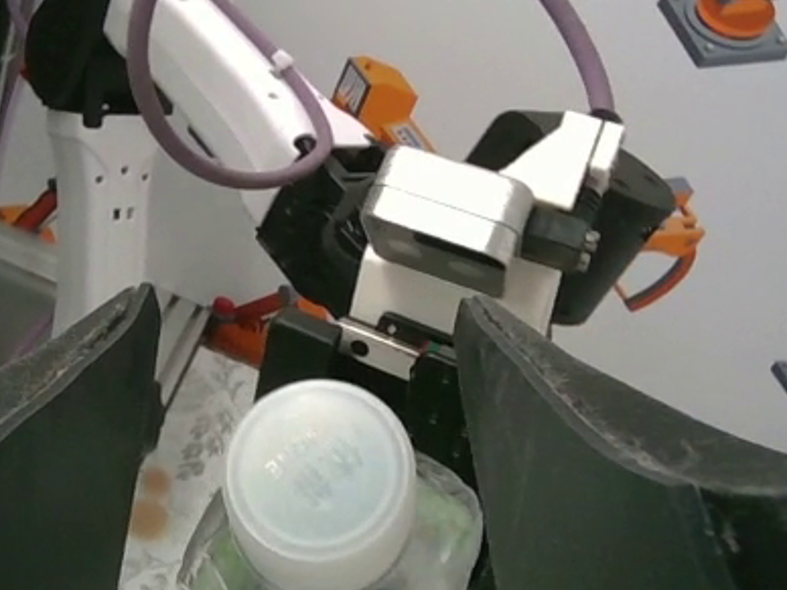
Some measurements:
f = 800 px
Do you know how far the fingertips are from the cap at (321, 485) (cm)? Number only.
3.3
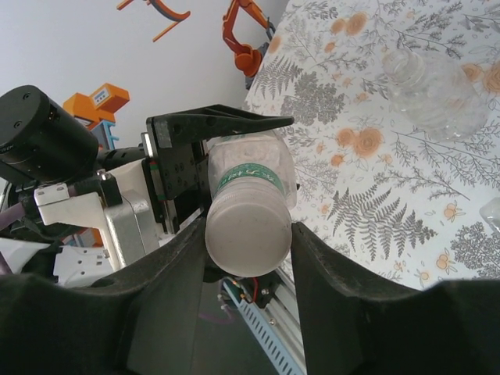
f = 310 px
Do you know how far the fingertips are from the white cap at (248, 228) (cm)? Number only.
1.5
